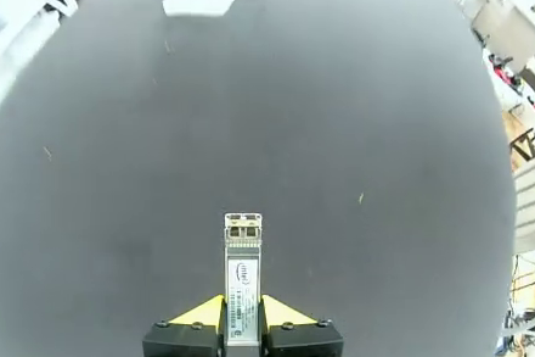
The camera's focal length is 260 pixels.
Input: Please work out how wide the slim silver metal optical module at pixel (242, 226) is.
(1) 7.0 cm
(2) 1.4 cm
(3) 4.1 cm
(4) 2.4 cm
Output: (2)
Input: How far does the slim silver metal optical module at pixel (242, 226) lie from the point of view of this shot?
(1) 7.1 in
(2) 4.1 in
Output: (2)
